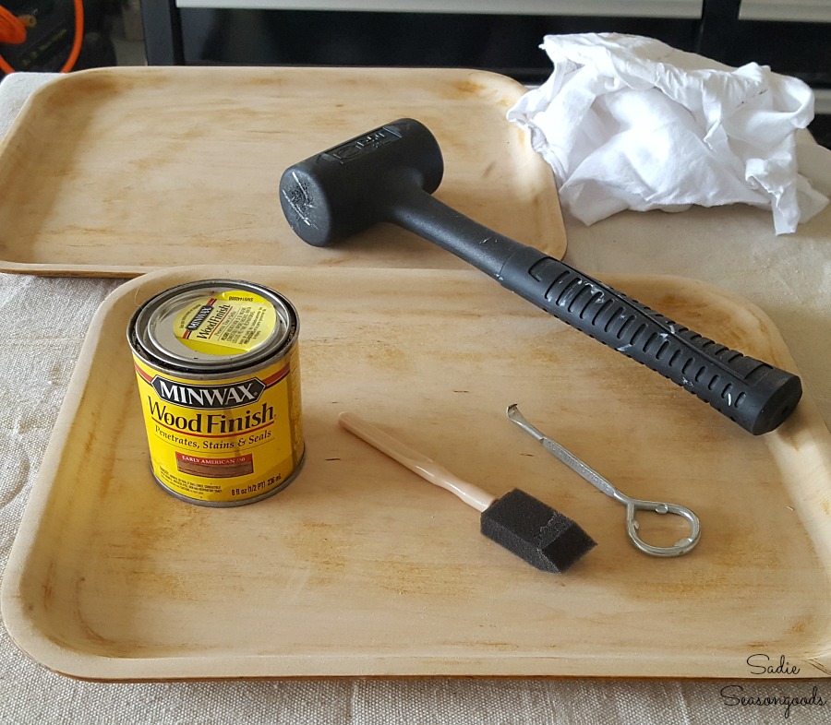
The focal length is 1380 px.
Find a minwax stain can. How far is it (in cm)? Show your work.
Position in the image: (220, 390)
Edges: (205, 281), (234, 505)
Span in the image = sqrt((234 - 205)^2 + (505 - 281)^2) = 226 px
True span: about 9.6 cm
Depth = focal length * true span / span in the image = 1380 * 9.6 / 226 = 58.6 cm
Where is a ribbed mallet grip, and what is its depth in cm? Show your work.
Position in the image: (656, 341)
Edges: (506, 264), (791, 410)
Span in the image = sqrt((791 - 506)^2 + (410 - 264)^2) = 320 px
True span: about 15.4 cm
Depth = focal length * true span / span in the image = 1380 * 15.4 / 320 = 66.4 cm
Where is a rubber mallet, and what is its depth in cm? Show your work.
Position in the image: (523, 270)
Edges: (306, 160), (789, 410)
Span in the image = sqrt((789 - 306)^2 + (410 - 160)^2) = 544 px
True span: about 28.8 cm
Depth = focal length * true span / span in the image = 1380 * 28.8 / 544 = 73.1 cm
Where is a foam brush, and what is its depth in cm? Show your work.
Position in the image: (496, 514)
Edges: (339, 418), (579, 558)
Span in the image = sqrt((579 - 339)^2 + (558 - 418)^2) = 278 px
True span: about 12.0 cm
Depth = focal length * true span / span in the image = 1380 * 12.0 / 278 = 59.6 cm
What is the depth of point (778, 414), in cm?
64.8
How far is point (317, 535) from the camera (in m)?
0.606
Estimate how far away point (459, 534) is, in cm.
60.8
